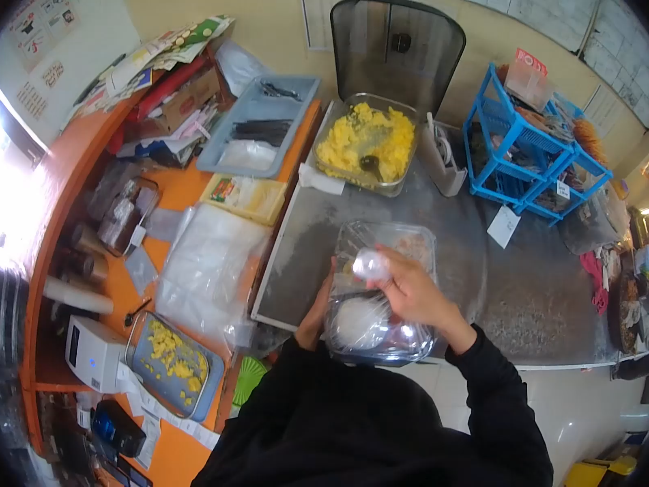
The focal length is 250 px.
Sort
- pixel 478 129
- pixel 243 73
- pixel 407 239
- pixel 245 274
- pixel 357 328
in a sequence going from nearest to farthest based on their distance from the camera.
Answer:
pixel 357 328 → pixel 407 239 → pixel 245 274 → pixel 478 129 → pixel 243 73

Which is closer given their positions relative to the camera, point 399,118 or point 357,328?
point 357,328

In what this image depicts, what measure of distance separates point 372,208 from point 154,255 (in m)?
0.68

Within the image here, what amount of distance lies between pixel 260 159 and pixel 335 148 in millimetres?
219

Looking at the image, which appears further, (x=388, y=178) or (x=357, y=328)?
(x=388, y=178)

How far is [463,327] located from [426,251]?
14.9 centimetres

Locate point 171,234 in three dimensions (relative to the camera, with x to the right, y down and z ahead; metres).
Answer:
(-0.466, -0.026, 0.663)

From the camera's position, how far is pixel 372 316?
1.192 ft

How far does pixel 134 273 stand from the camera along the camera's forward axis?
62.7 centimetres

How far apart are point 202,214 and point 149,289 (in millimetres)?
301

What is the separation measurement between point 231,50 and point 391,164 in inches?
30.29

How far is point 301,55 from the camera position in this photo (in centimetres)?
73.1

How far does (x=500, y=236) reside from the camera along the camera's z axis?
0.61 metres

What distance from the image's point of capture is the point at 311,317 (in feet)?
1.37

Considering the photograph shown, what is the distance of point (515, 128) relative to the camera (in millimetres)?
394

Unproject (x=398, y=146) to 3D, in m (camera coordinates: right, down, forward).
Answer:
(0.214, -0.280, 0.665)

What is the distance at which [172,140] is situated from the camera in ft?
2.08

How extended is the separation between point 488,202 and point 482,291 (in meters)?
0.28

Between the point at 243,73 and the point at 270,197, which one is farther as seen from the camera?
the point at 243,73

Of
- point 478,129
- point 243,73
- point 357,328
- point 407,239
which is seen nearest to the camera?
point 357,328

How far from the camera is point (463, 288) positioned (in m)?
0.57

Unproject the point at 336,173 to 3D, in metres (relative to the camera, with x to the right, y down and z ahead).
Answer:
(0.033, -0.196, 0.683)

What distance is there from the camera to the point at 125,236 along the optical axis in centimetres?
62.4
